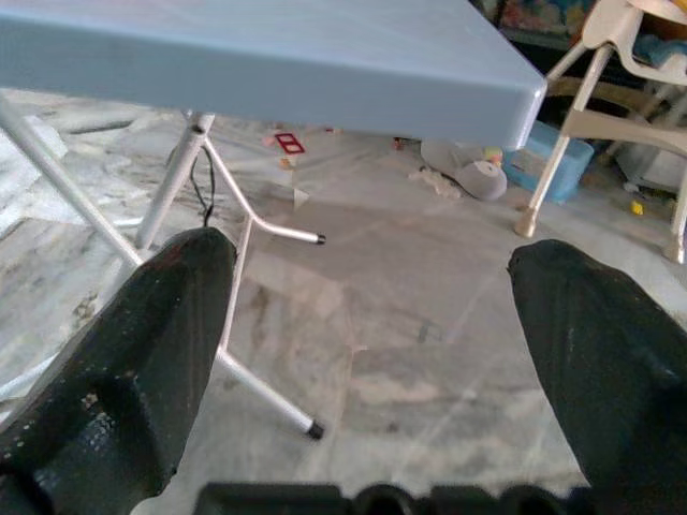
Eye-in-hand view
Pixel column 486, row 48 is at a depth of 293 millimeters.
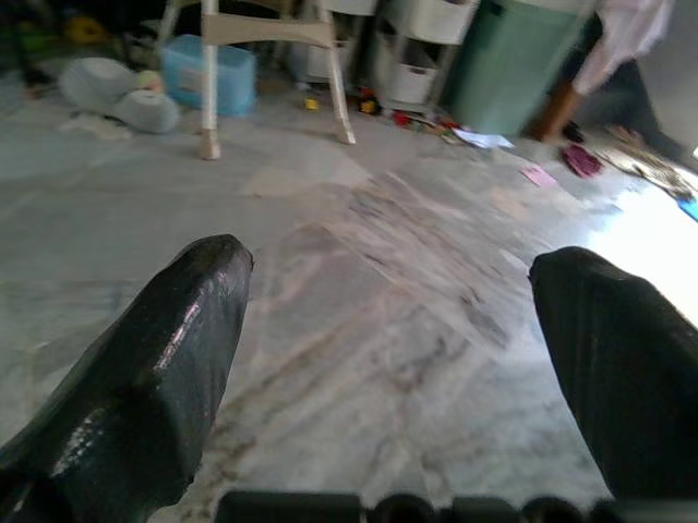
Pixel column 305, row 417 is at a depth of 863 millimeters.
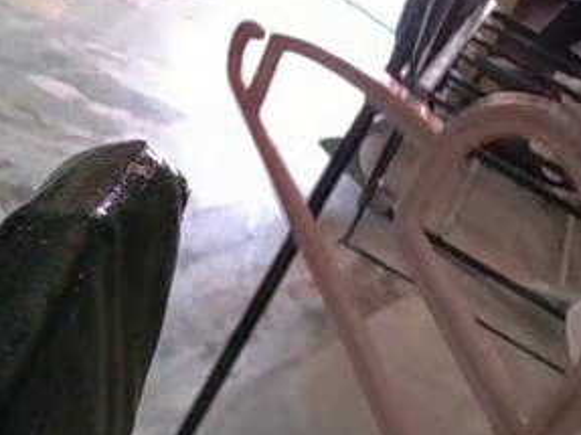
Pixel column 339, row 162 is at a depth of 785 millimeters.
